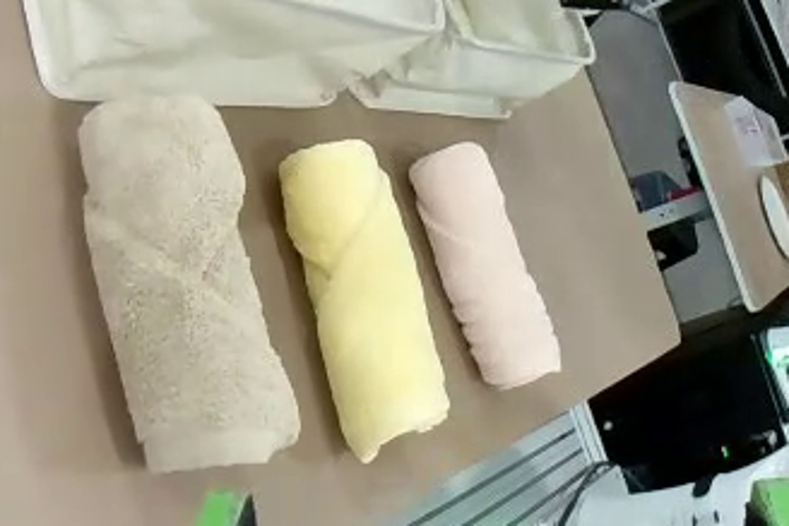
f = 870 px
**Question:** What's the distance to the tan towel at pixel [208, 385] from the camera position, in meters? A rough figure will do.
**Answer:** 0.42 meters.

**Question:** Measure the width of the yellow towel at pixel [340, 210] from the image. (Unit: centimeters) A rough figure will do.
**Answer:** 7 centimeters.

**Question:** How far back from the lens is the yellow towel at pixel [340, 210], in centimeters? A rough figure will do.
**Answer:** 59 centimeters.

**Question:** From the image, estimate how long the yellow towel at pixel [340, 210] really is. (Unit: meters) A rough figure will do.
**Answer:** 0.20 meters.

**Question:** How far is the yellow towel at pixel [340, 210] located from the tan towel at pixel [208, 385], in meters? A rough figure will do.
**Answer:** 0.19 meters.

